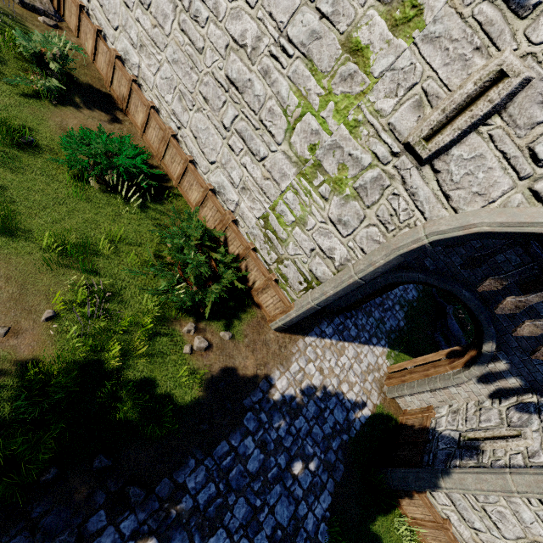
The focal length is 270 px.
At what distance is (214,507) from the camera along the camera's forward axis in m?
4.91

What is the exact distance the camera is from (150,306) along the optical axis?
233 inches

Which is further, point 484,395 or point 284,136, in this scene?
point 484,395

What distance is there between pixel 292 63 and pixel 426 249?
4310 mm

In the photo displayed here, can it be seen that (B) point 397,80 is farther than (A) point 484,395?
No

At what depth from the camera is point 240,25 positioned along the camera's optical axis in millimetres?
5586

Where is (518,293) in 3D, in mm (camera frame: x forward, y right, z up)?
(6312, 5750, -523)

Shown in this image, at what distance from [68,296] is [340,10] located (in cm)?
700

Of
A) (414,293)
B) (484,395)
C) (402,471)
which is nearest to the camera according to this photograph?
(402,471)

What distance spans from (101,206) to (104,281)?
202 centimetres

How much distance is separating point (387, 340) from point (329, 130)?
849 centimetres

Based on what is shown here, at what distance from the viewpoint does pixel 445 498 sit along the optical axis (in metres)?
6.36

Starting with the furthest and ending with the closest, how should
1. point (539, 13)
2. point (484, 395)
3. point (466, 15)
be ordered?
1. point (484, 395)
2. point (466, 15)
3. point (539, 13)

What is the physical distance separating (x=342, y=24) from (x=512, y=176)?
3.63 m

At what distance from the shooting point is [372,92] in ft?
15.0

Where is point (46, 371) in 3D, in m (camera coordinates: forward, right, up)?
(4.52, -3.75, -1.66)

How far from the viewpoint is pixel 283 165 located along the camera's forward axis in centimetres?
604

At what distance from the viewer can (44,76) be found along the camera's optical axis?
23.0 feet

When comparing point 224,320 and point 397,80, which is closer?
point 397,80

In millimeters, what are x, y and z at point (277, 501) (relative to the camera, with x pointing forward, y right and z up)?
(5574, 131, -4712)

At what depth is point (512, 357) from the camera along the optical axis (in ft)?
22.4

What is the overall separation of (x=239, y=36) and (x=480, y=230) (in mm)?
5960

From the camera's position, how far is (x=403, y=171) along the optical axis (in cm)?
468
